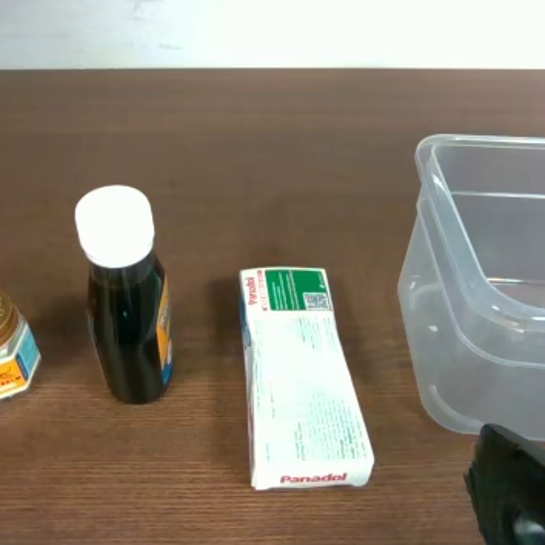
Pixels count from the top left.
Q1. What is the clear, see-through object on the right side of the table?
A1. It is an open plastic container.

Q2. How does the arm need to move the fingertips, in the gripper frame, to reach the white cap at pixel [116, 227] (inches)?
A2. Left by 1.8 in / up by 0.2 in / forward by 4.4 in

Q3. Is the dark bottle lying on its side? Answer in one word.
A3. No

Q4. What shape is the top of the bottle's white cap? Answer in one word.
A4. Round

